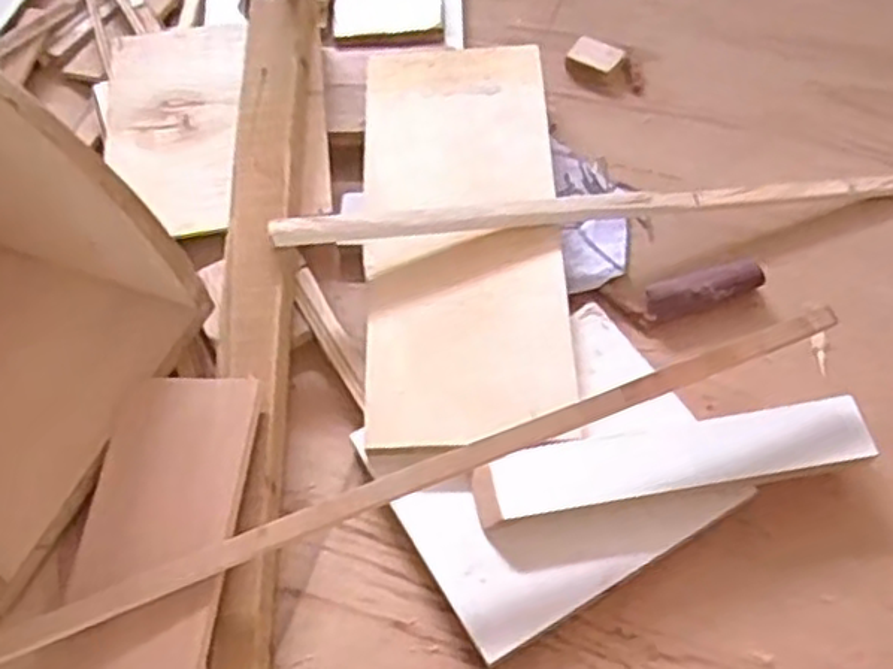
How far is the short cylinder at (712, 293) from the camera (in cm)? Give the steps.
Endpoints: (647, 306), (764, 271)
True size ≈ 10.5 cm
Size in the image = √((764 − 647)² + (306 − 271)²) = 122 px
Focal length ≈ 900 px
Distance = focal length × true size ÷ size in the image = 900 × 10.5 ÷ 122 = 77.5 cm
